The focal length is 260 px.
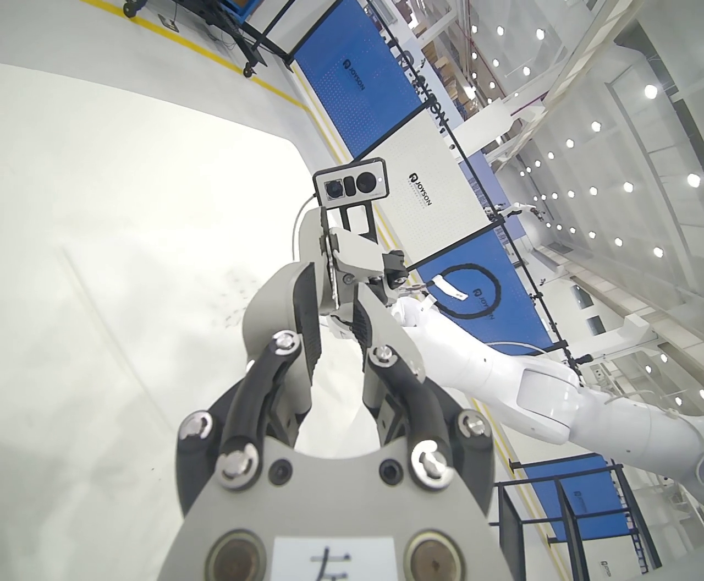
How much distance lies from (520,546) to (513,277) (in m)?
2.15

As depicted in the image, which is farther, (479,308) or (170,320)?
(479,308)

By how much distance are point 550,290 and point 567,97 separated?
12.542ft

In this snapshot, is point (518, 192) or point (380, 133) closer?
point (380, 133)

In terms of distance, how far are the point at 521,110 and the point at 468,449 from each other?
6827mm

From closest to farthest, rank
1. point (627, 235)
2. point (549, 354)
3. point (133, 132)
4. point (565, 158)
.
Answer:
point (133, 132)
point (549, 354)
point (627, 235)
point (565, 158)

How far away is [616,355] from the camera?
4.69 m

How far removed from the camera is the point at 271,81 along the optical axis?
7.970 ft

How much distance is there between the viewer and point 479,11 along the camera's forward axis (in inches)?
180.65

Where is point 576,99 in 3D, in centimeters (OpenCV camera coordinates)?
(411.7, -335.3, 422.8)

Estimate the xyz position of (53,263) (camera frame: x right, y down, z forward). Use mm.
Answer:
(-246, -23, 206)

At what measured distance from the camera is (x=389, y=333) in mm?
97

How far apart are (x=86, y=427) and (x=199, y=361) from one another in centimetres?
10.5

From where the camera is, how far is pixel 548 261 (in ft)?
19.27

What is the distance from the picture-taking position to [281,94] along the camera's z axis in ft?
8.12

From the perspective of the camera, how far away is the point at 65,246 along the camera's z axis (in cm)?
21.8

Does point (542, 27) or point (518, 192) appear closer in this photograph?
point (542, 27)

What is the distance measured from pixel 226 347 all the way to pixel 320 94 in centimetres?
354.4

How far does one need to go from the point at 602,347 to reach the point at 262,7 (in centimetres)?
738.0

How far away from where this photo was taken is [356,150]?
300.6 centimetres

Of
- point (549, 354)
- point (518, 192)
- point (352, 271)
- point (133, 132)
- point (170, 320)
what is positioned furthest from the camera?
point (518, 192)

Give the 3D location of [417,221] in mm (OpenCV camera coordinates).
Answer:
(834, -762, 2907)

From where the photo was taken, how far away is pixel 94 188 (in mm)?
254
